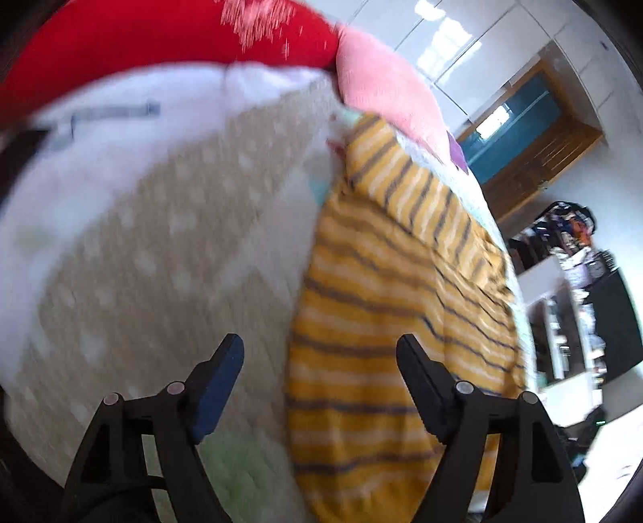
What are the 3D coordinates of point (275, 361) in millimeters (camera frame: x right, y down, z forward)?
(-27, 55, 141)

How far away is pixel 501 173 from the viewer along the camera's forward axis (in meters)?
2.367

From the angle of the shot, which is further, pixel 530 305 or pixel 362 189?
pixel 530 305

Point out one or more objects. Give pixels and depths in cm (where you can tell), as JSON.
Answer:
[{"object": "quilted bedspread", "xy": [153, 256], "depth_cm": 12.7}, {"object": "small yellow sweater", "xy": [386, 305], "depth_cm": 19.1}, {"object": "white blanket", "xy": [133, 104]}, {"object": "red pillow", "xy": [169, 36]}, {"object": "pink pillow", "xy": [386, 97], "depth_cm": 44.1}]

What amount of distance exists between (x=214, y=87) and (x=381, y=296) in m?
0.342

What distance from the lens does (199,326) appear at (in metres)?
0.126

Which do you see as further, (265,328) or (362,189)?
(362,189)

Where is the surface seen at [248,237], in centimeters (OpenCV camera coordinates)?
(-5.1, -2.4, 17.2)

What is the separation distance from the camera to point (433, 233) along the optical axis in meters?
0.302

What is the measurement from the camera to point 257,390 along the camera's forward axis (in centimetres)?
12.7

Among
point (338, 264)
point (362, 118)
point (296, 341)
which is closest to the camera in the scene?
point (296, 341)

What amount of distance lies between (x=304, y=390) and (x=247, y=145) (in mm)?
226

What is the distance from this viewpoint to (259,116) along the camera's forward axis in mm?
264

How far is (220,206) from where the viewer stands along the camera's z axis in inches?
6.69

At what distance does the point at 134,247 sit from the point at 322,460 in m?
0.171

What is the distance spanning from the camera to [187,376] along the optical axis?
109mm

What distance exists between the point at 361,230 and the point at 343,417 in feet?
0.526

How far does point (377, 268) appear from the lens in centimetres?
21.1
